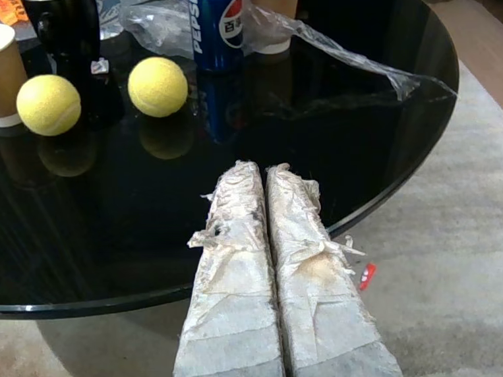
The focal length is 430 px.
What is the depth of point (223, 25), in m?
0.508
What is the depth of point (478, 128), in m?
1.104
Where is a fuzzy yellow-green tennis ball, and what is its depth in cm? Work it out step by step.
Position in the image: (158, 86)
Endpoints: (128, 87), (187, 87)
Span in pixels = 187 - 128 = 59 px
Actual span ≈ 6.5 cm
Distance from the camera = focal length × actual span / span in pixels = 430 × 6.5 / 59 = 47.4 cm
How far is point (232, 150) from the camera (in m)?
0.454
